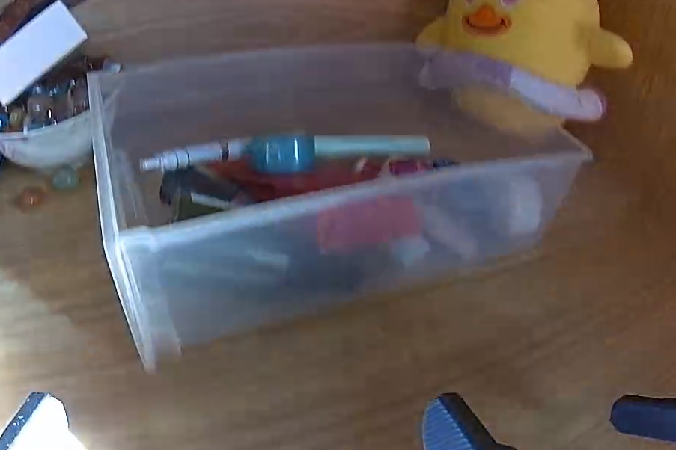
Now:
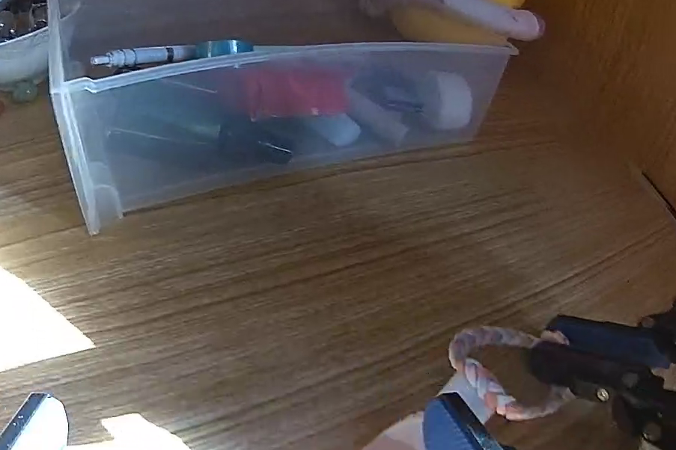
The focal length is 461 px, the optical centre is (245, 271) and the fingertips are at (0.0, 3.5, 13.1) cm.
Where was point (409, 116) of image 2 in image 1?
[479, 226]
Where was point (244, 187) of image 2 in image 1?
[310, 317]
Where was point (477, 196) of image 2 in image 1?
[543, 311]
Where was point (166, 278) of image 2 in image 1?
[230, 430]
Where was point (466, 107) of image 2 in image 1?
[535, 211]
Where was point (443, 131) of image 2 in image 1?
[511, 237]
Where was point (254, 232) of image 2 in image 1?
[322, 375]
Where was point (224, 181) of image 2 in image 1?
[289, 311]
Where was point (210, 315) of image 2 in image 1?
out of view
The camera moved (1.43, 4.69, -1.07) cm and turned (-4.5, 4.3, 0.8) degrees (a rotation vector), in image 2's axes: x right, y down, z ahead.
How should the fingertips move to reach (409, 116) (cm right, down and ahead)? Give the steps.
Match in image 1: (479, 226)
Lens distortion: too large to triangulate
Estimated depth ~ 23.4 cm
Right of the camera ~ 9.1 cm
Down from the camera ~ -8.6 cm
From the fingertips = (right, down, depth) - fingertips = (9.1, -8.6, 23.4) - (0.0, 3.5, 13.1) = (9.1, -12.1, 10.3) cm
Between the fingers? no
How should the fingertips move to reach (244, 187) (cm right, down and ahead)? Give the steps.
Match in image 1: (310, 317)
Lens distortion: small
With the camera's turn undone = (310, 317) rotated by (4.5, -4.3, -0.8) degrees = (275, 280)
Shift in y = 280 - 187 = 93 px
Pixels from centre = 280 - 271 = 9 px
Depth = (focal length * move down - pixels from centre * move ahead) / shift = (461 * 4.69 - 9 * (-1.07)) / 93 = (2162.09 - (-9.63)) / 93 = 2171.72 / 93 = 23.4 cm
Right of the camera = (x - centre x) * depth / focal length = (244 - 245) * 23.4 / 461 = -0.1 cm
Down from the camera = (y - centre y) * depth / focal length = (187 - 271) * 23.4 / 461 = -4.3 cm
From the fingertips = (right, down, depth) - fingertips = (-0.1, -4.3, 23.4) - (0.0, 3.5, 13.1) = (-0.1, -7.8, 10.3) cm
Between the fingers? no
